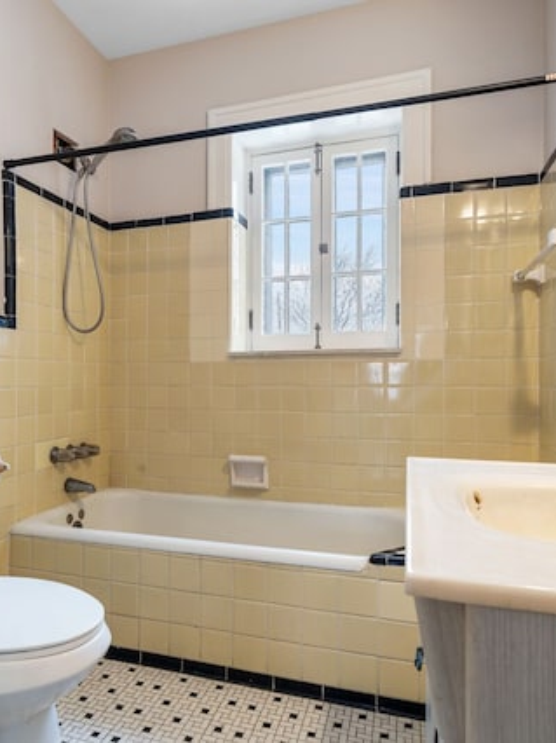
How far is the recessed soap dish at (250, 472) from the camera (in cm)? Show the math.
Endpoints: (228, 472), (268, 472)
True size ≈ 19.3 cm
Size in pixels = 268 − 228 = 40 px
Focal length ≈ 510 px
Depth = focal length × true size ÷ size in pixels = 510 × 19.3 ÷ 40 = 246.1 cm
